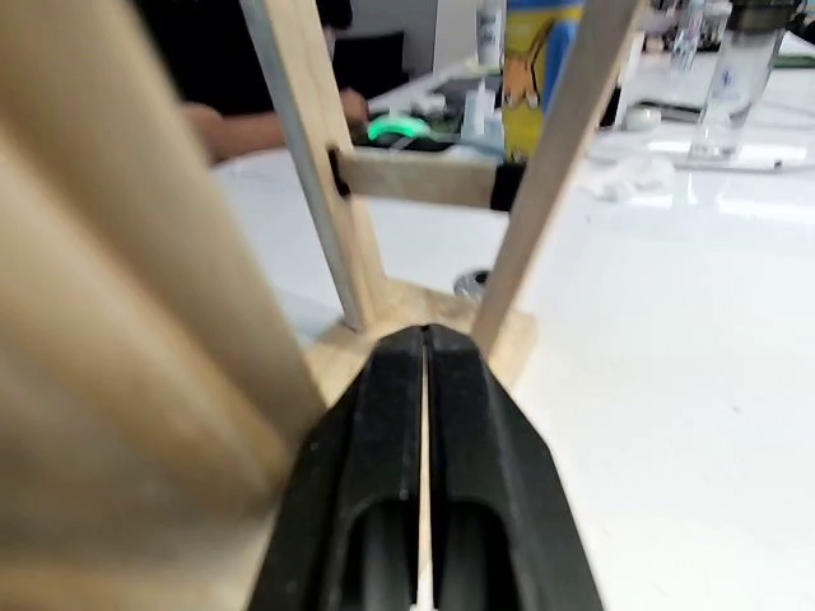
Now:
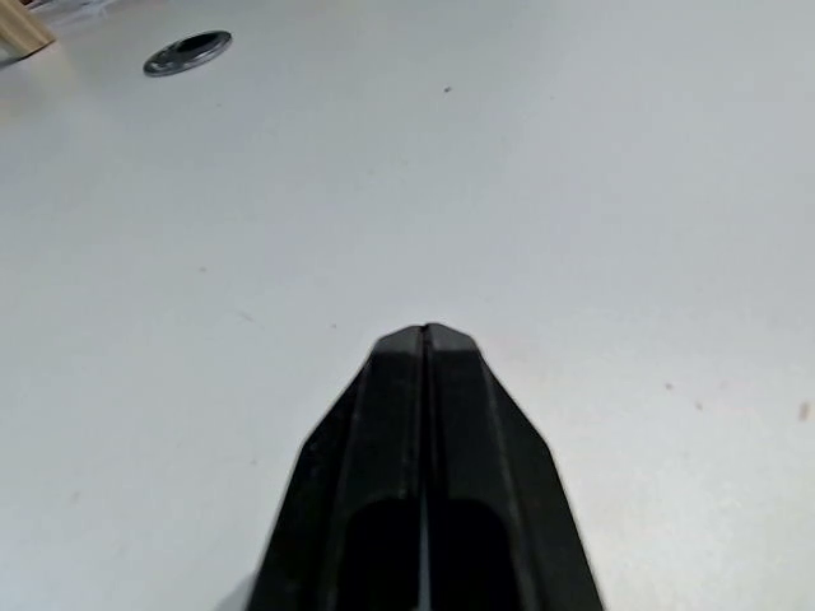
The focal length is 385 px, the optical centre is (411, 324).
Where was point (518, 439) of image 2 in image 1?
on the gripper
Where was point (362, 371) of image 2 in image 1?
on the gripper
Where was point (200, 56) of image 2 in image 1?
[476, 289]
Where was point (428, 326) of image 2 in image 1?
on the gripper
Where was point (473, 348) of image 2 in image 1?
on the gripper
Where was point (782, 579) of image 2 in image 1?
out of view
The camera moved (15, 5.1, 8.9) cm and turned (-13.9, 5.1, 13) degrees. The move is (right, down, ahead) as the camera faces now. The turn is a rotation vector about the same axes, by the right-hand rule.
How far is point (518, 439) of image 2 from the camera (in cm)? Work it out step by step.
Match in image 1: it moves with the camera, so can't triangulate
Estimated depth ≈ 7.7 cm
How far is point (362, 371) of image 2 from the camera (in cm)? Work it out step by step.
Match in image 1: it moves with the camera, so can't triangulate
Estimated depth ≈ 8.8 cm
